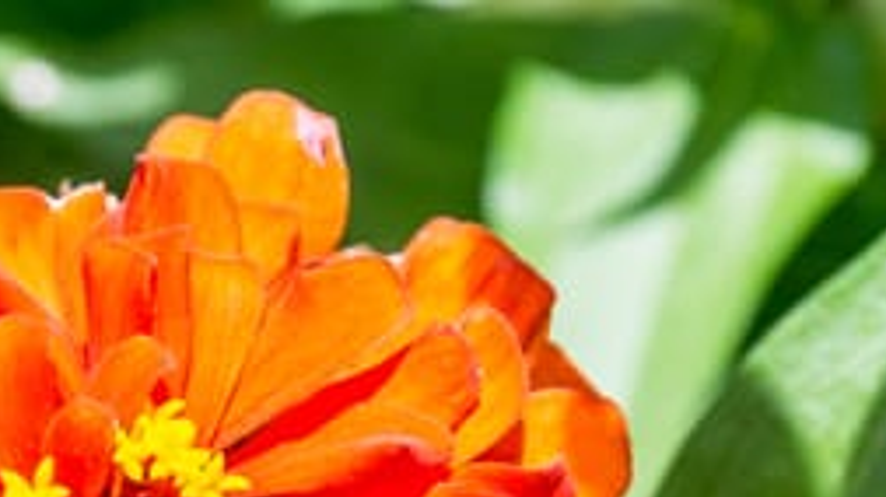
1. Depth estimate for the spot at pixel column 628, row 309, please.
38.1 centimeters
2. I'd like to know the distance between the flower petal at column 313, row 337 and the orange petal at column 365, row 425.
0.8 centimeters
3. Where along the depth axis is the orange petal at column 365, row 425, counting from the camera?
29.5 centimeters
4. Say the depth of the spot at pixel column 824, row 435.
32.5 centimeters
